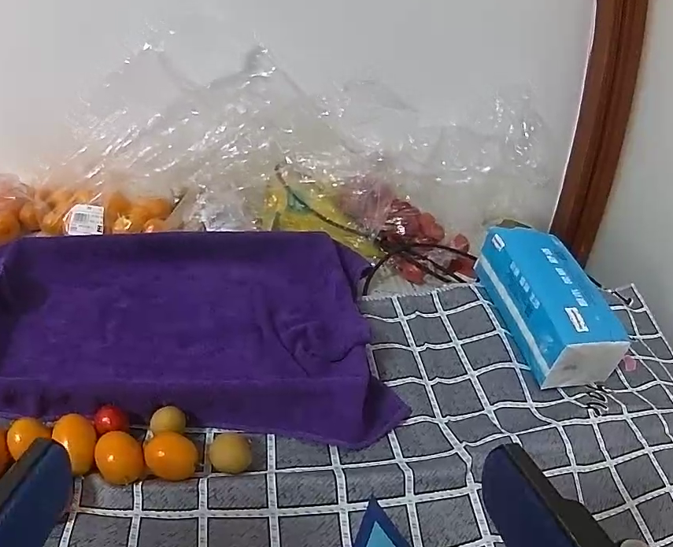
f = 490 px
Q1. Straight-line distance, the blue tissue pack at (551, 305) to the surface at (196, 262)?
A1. 333 millimeters

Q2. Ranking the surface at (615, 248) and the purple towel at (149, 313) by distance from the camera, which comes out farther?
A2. the surface at (615, 248)

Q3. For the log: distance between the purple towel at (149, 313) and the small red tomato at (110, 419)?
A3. 138 millimeters

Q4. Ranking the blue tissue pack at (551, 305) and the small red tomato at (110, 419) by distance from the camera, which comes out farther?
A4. the blue tissue pack

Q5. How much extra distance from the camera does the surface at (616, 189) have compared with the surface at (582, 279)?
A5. 185 millimeters

